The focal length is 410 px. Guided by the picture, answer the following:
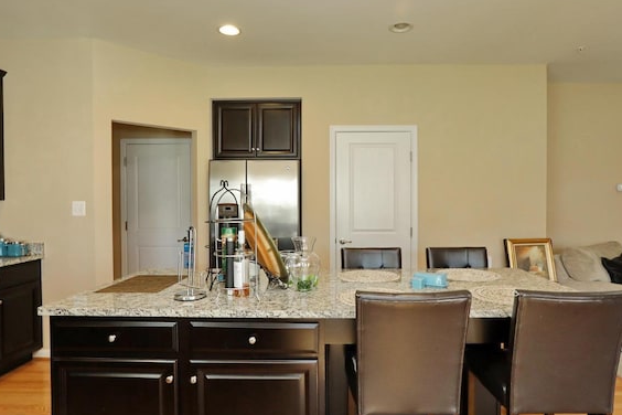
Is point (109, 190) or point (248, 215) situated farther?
point (109, 190)

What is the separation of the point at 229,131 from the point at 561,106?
3808 mm

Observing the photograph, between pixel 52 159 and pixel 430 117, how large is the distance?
136 inches

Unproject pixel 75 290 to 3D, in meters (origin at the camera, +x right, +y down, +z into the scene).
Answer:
(-1.97, 0.70, 3.52)

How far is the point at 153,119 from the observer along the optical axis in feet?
12.6

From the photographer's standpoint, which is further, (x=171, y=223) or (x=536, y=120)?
(x=171, y=223)

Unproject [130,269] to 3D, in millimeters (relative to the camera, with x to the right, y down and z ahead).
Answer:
(-2216, 767, 5145)

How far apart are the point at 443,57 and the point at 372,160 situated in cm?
117

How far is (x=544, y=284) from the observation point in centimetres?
216

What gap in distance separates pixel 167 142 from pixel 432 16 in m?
3.41

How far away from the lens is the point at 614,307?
4.89 feet

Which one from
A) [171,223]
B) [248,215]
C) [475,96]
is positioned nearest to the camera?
[248,215]

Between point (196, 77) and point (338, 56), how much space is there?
1425 millimetres

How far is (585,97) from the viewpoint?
15.3ft

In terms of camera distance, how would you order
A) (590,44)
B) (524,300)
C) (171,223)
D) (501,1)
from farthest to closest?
(171,223), (590,44), (501,1), (524,300)

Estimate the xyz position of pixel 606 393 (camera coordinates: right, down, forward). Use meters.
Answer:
(1.15, 0.72, 1.56)

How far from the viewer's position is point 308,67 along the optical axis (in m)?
4.13

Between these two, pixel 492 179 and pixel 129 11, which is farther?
pixel 492 179

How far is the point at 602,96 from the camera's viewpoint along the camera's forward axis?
467 centimetres

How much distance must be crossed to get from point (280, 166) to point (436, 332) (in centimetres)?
270

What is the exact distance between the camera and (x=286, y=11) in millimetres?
2899

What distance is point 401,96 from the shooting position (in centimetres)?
411

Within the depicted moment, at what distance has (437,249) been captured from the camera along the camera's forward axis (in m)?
2.86
